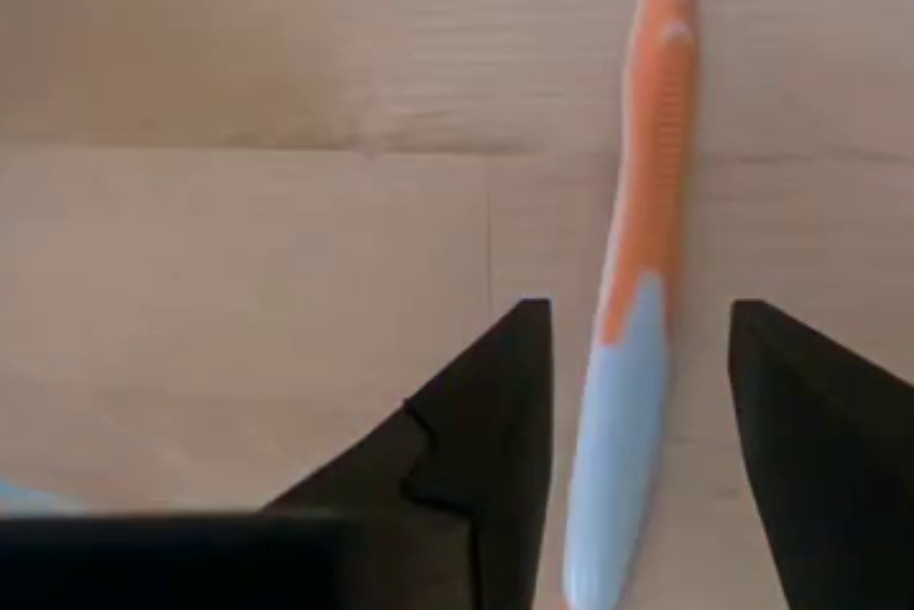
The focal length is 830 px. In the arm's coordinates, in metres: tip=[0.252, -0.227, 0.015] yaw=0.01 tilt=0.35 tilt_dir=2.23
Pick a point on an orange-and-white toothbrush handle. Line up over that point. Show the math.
Orange-and-white toothbrush handle: at (639, 264)
Spot straight below the gripper: (674, 296)
Error right in the image ≈ -0.006 m
Error up in the image ≈ 0.005 m
Image right, in the arm's axes = (cos(yaw), sin(yaw)) = (cos(0.01), sin(0.01)) = (1.000, 0.010)
Image up, in the arm's axes = (-sin(yaw), cos(yaw)) = (-0.010, 1.000)
Move = error right × image right + error up × image up = -0.006 × (1.000, 0.010) + 0.005 × (-0.010, 1.000) = (-0.006, 0.005) m
New position = tip + move = (0.252, -0.227) + (-0.006, 0.005) = (0.246, -0.222) m
Length of the move = √((-0.006)² + 0.005²) = 0.008 m
Lined up to begin with (within 0.02 m)? 0.008 < 0.02, so yes
